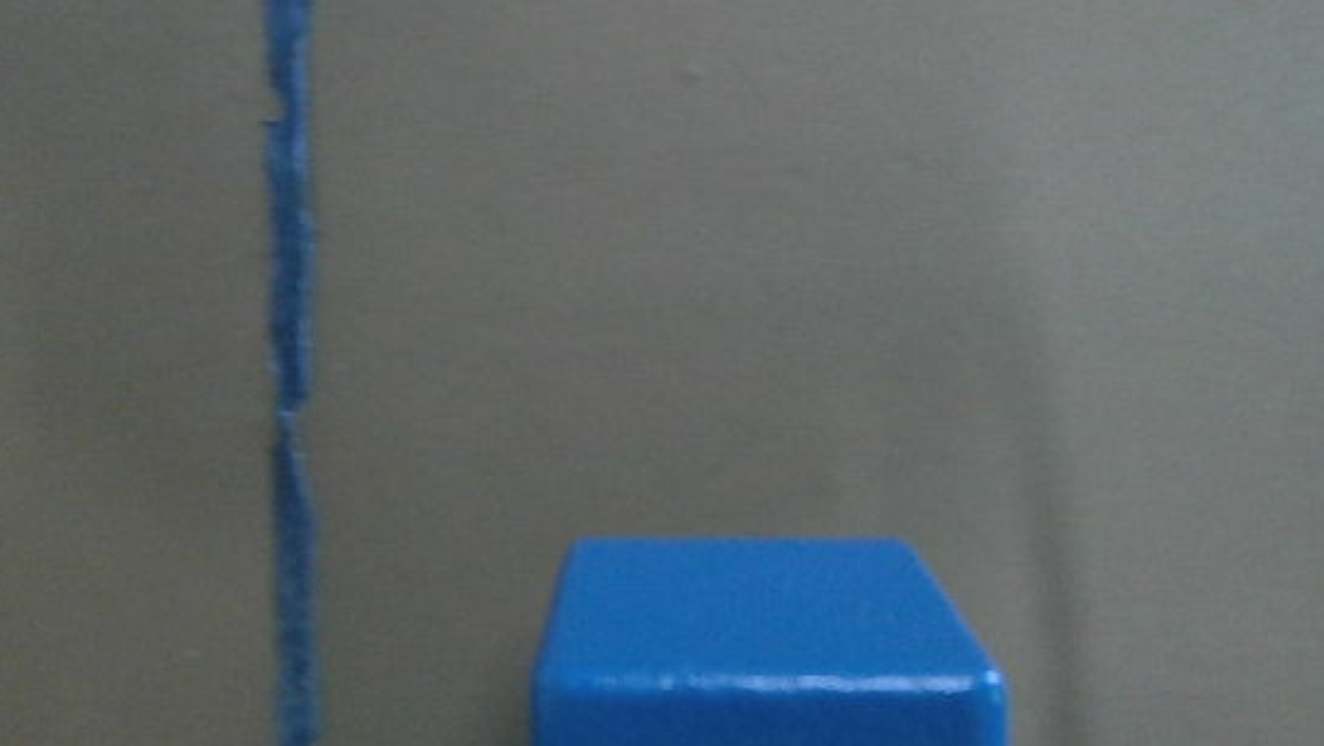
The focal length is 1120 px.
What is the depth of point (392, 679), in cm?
21.5
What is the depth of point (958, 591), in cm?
21.2
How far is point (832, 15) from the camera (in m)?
0.22
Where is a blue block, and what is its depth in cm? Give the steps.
Position in the image: (892, 715)
Opposite edges: (535, 673), (997, 673)
Size in pixels = 997 − 535 = 462 px
True size ≈ 5.8 cm
Distance = focal length × true size ÷ size in pixels = 1120 × 5.8 ÷ 462 = 14.1 cm
